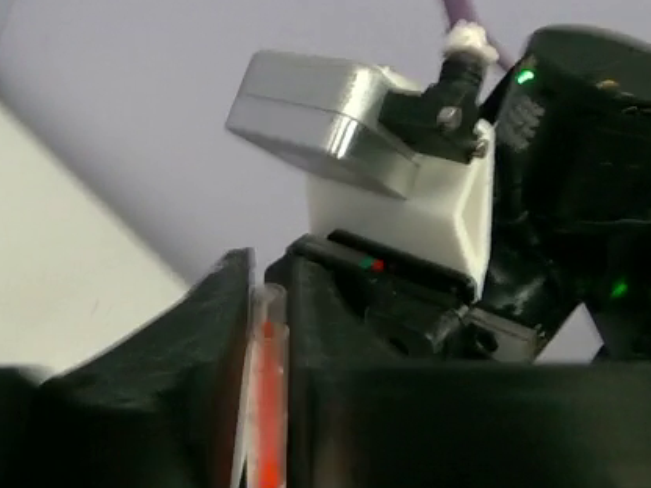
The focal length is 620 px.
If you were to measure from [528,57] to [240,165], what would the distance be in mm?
572

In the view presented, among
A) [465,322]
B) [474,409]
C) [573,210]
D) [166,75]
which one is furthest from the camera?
[166,75]

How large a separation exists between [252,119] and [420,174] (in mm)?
45

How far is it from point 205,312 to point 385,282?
0.07 meters

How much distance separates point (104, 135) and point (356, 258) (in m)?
0.71

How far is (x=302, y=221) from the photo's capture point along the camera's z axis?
747 mm

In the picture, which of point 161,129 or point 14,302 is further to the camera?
point 161,129

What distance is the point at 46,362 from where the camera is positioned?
57.7 cm

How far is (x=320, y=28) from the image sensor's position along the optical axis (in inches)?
25.41

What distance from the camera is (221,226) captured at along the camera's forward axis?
0.79 meters

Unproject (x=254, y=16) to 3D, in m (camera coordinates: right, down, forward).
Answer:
(-0.080, -0.254, 0.666)

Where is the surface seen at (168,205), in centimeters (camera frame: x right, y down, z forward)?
(-20.9, -5.1, 80.5)

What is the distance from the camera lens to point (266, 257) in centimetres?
78.6

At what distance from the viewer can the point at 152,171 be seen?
793 millimetres

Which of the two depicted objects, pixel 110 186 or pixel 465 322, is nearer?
pixel 465 322

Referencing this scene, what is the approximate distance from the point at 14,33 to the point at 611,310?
2.673 ft

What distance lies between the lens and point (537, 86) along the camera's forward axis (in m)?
0.20

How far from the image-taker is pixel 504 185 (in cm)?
21.8

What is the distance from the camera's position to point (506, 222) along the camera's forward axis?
0.22 meters

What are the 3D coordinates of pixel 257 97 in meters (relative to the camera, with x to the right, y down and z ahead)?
(-0.018, -0.038, 0.157)

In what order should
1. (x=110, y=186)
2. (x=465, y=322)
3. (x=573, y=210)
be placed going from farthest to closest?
1. (x=110, y=186)
2. (x=573, y=210)
3. (x=465, y=322)

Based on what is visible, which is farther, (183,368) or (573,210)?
(573,210)

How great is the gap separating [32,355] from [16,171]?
0.787 feet
